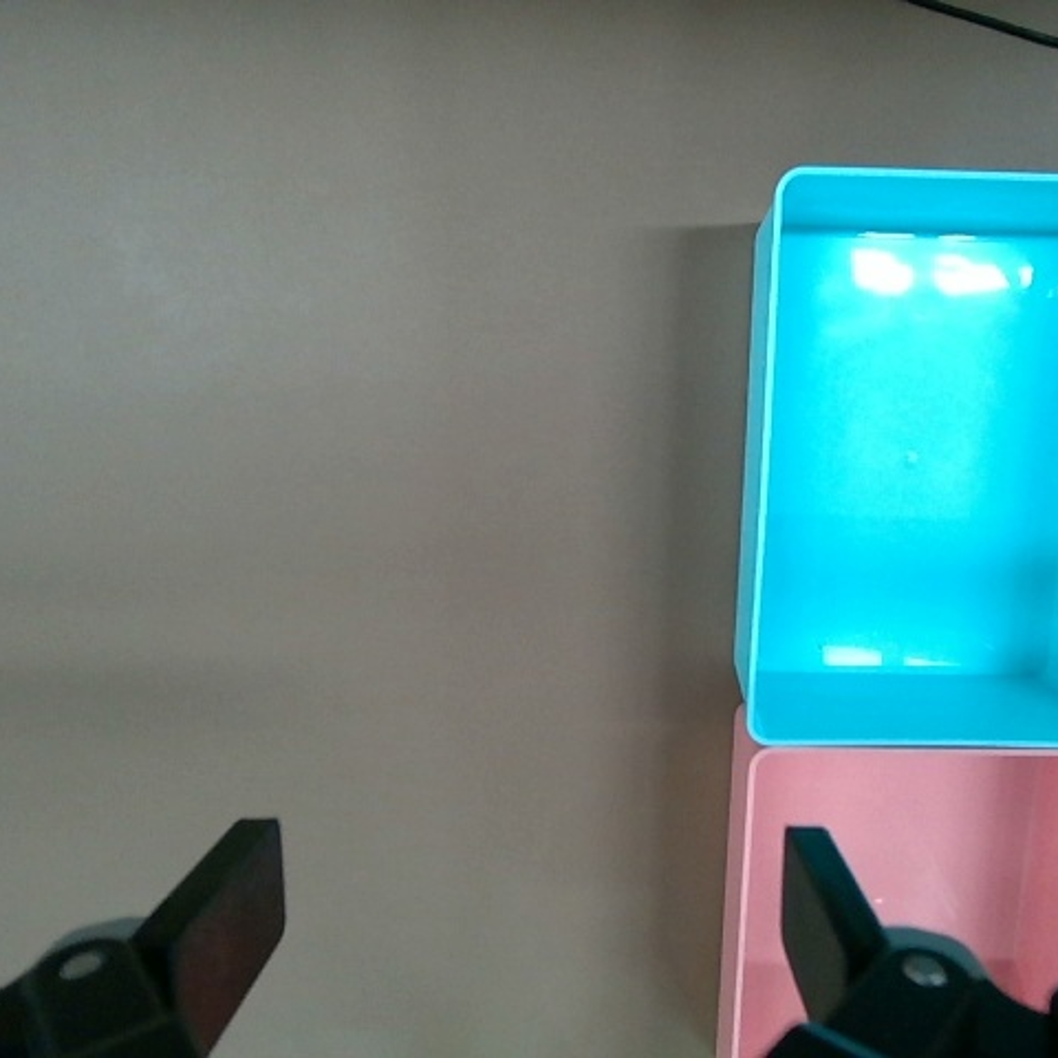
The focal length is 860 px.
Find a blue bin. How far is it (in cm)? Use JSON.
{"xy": [979, 342], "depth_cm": 55.7}
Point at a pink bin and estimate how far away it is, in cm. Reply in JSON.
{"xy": [1003, 849], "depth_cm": 61.3}
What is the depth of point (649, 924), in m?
0.626
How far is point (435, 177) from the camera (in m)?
0.535
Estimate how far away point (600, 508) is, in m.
0.573
